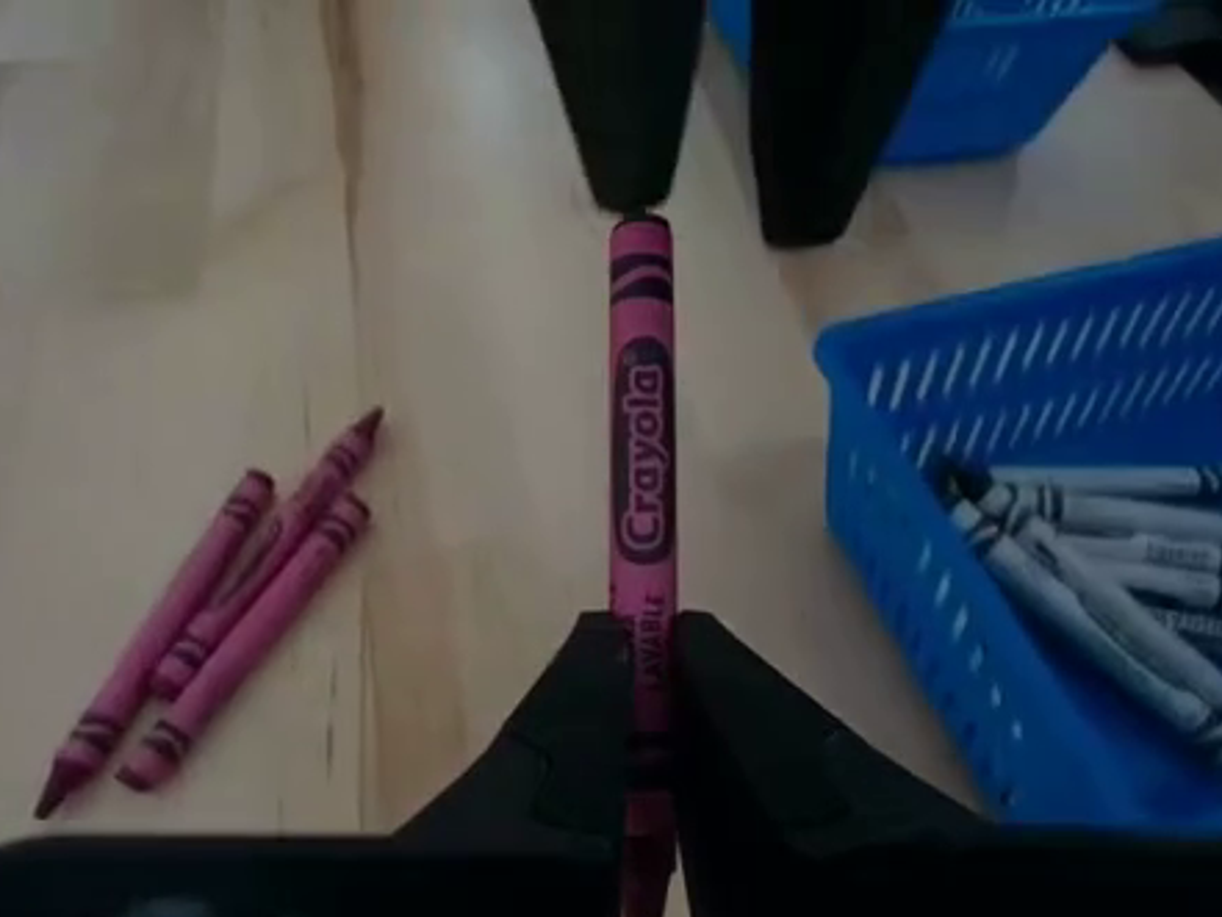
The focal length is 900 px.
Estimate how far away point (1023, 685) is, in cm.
14.7
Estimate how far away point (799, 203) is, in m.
0.10
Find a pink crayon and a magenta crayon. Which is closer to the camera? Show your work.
Pink crayon: at (647, 580), depth ~ 10.4 cm
Magenta crayon: at (117, 705), depth ~ 19.5 cm
Comparison: 10.4 < 19.5
Answer: pink crayon
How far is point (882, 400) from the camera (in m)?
0.20
